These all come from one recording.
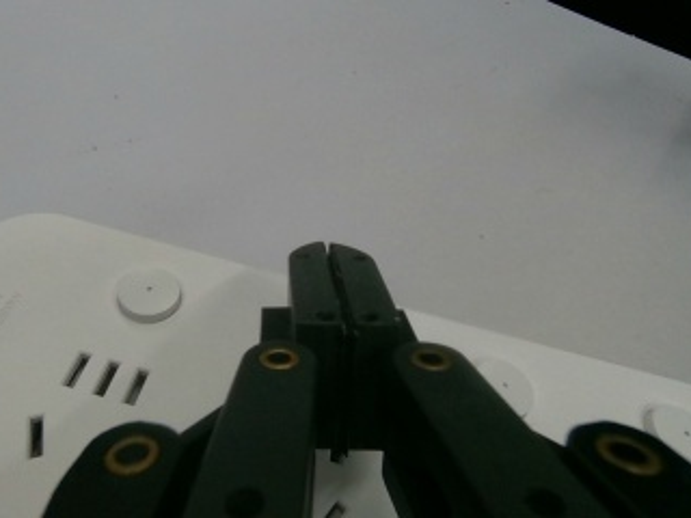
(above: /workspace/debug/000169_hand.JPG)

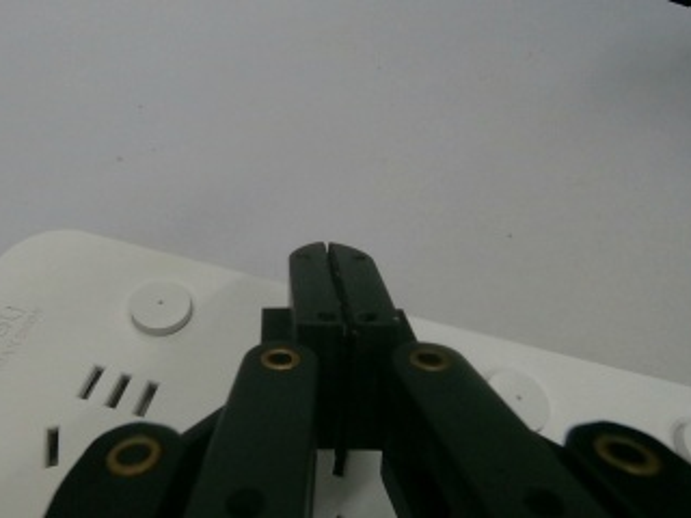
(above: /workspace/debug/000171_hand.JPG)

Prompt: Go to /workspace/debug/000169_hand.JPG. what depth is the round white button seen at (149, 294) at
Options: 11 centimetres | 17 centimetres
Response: 11 centimetres

